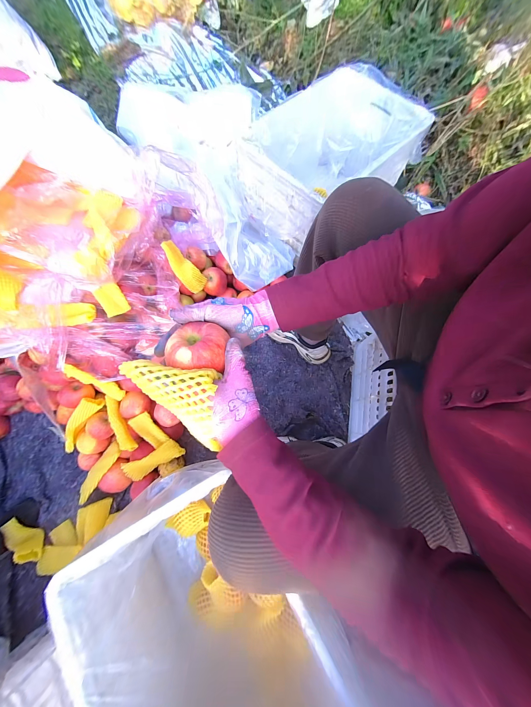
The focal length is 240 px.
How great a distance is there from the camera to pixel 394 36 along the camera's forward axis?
0.94 meters

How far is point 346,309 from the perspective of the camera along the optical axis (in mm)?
324

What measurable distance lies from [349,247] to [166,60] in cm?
157.2

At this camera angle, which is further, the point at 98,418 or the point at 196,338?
the point at 98,418

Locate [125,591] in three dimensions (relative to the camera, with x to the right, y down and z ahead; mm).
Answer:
(-275, 469, 468)

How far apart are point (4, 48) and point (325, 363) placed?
197.7 cm

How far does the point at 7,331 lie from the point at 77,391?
0.19 metres

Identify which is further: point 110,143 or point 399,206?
point 110,143

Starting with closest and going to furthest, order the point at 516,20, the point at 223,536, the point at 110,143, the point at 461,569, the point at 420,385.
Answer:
the point at 461,569 < the point at 223,536 < the point at 420,385 < the point at 110,143 < the point at 516,20

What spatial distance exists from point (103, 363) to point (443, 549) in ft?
2.19

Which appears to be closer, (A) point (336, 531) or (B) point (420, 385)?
(A) point (336, 531)

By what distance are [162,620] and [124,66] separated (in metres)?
2.15

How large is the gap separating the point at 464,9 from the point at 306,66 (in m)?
0.71

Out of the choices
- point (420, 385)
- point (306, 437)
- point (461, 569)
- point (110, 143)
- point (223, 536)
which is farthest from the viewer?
point (306, 437)

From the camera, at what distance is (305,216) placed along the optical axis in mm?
648

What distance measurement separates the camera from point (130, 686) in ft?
1.24

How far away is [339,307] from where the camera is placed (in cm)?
32.1

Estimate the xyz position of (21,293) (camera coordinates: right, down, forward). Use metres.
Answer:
(-0.498, -0.123, 0.485)

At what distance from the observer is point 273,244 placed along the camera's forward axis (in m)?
0.81

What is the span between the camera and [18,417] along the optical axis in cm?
73.5

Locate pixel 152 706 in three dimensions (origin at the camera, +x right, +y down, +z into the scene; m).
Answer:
(-0.180, 0.565, 0.379)

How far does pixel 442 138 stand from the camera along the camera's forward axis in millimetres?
824

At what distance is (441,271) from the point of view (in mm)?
250
